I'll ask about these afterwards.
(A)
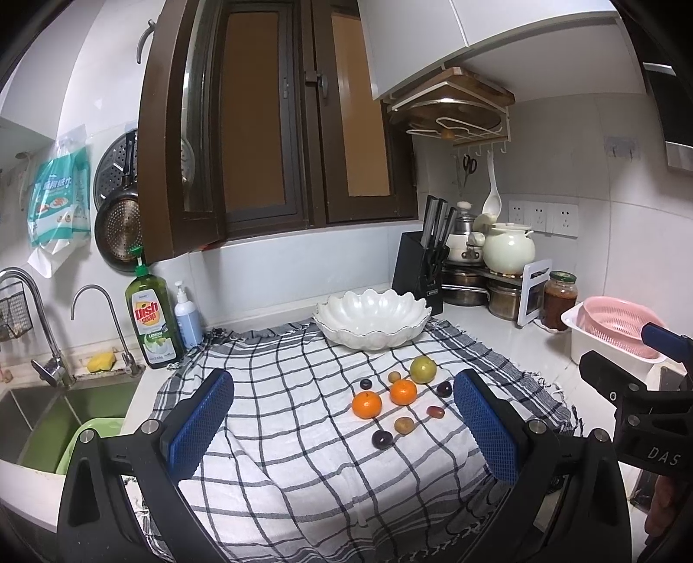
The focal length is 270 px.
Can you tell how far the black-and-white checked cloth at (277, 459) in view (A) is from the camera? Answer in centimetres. 31
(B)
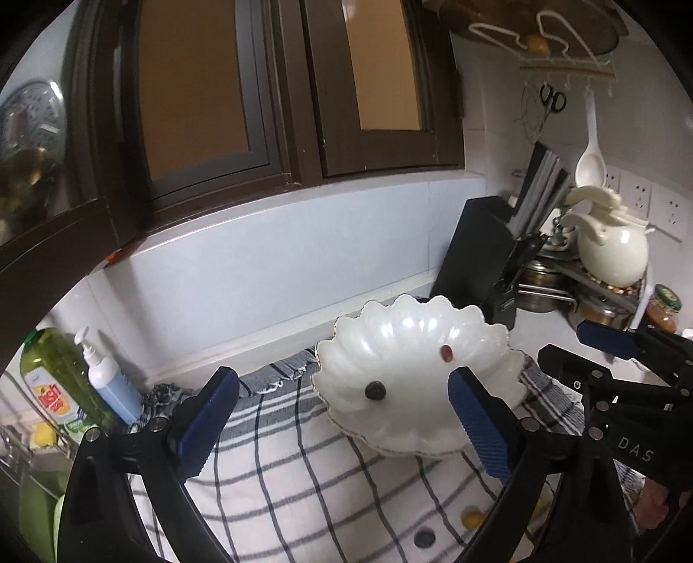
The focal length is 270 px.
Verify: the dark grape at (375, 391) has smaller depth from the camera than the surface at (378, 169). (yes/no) yes
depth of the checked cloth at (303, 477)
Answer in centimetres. 26
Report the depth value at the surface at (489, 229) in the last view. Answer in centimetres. 33
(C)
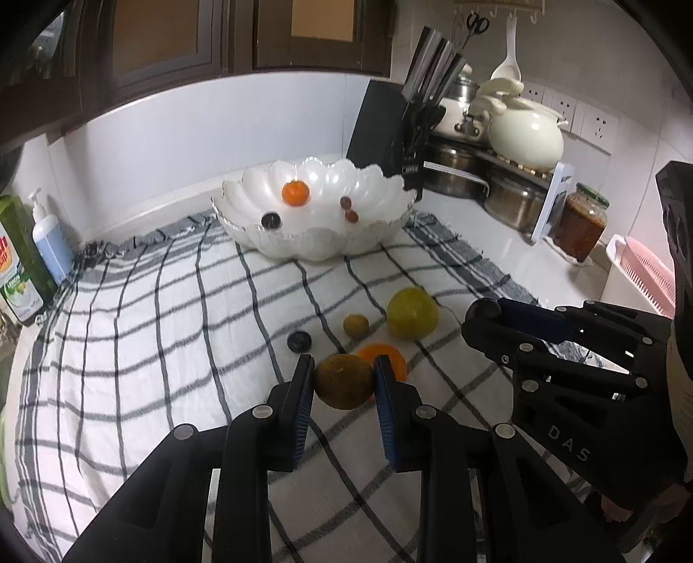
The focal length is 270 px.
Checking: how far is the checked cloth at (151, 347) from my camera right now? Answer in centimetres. 22
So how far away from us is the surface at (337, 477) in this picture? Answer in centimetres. 15
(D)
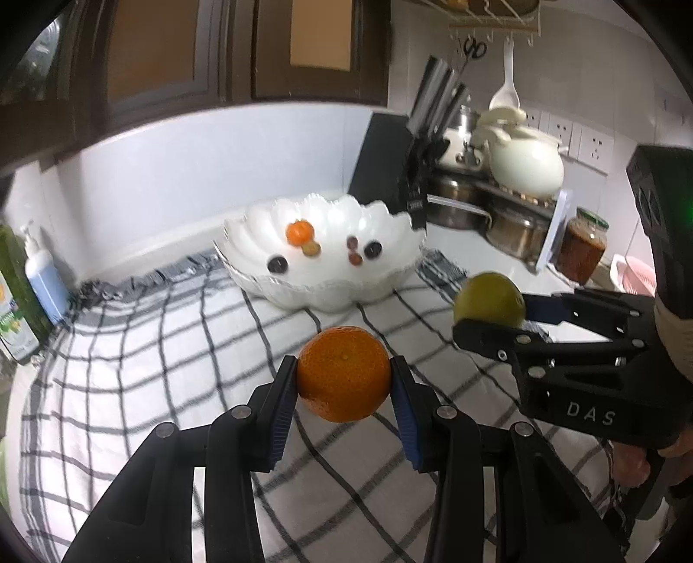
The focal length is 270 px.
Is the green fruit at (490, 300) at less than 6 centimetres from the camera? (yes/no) no
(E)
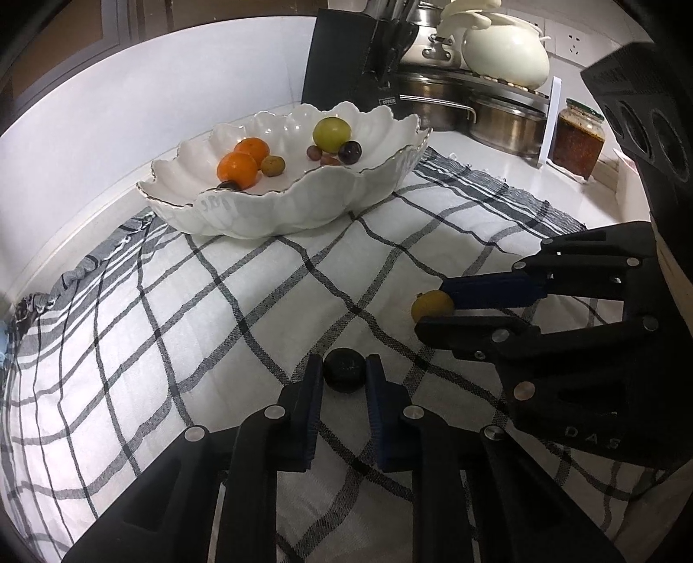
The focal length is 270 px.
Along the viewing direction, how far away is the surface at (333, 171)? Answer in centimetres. 13
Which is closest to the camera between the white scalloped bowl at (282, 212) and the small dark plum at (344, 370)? small dark plum
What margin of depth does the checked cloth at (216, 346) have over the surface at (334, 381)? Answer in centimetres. 3
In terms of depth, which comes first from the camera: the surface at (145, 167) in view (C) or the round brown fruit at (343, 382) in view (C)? round brown fruit at (343, 382) in view (C)
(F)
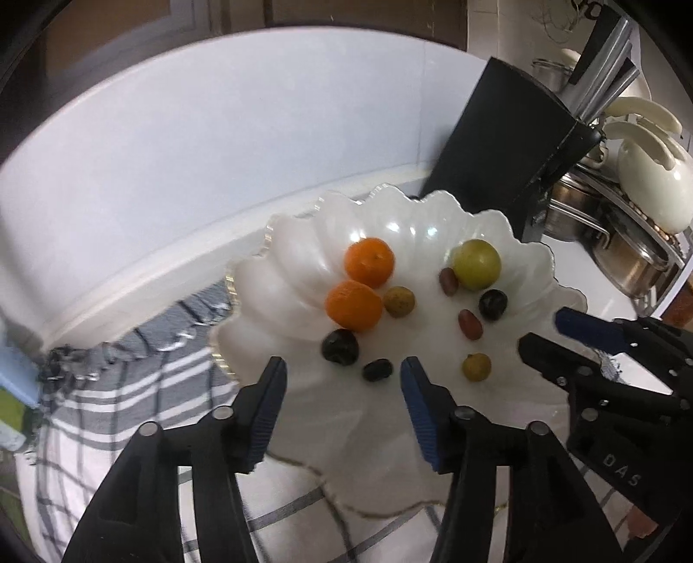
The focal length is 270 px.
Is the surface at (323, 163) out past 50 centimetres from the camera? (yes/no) no
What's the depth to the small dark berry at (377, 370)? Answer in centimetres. 18
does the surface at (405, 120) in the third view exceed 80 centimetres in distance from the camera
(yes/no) no
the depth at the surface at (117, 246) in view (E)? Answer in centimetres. 23
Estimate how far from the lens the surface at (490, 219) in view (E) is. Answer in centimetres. 21
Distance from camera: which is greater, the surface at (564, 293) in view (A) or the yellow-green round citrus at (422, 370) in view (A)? surface at (564, 293) in view (A)
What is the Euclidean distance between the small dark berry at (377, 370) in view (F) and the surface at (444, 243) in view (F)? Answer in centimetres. 15
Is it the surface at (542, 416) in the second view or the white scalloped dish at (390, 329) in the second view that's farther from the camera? white scalloped dish at (390, 329) in the second view
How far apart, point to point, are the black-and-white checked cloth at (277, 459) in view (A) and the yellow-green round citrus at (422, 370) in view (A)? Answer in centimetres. 28
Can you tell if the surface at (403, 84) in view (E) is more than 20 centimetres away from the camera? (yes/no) yes
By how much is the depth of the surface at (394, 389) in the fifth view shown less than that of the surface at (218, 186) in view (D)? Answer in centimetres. 31
